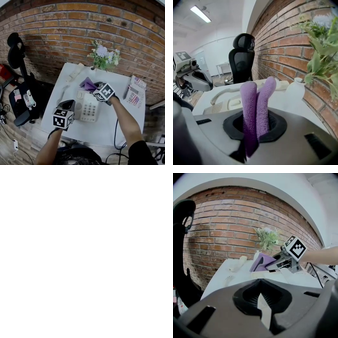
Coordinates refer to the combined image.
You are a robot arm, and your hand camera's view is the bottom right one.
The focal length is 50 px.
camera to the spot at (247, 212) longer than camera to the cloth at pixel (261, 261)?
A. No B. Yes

B

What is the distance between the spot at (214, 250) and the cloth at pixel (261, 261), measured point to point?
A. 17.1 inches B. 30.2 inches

A

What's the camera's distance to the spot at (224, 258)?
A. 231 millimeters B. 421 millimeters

B

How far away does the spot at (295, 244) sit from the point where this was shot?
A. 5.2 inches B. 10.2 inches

A

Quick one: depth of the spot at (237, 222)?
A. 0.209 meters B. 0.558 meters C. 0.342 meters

C

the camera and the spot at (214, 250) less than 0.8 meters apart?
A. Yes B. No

A

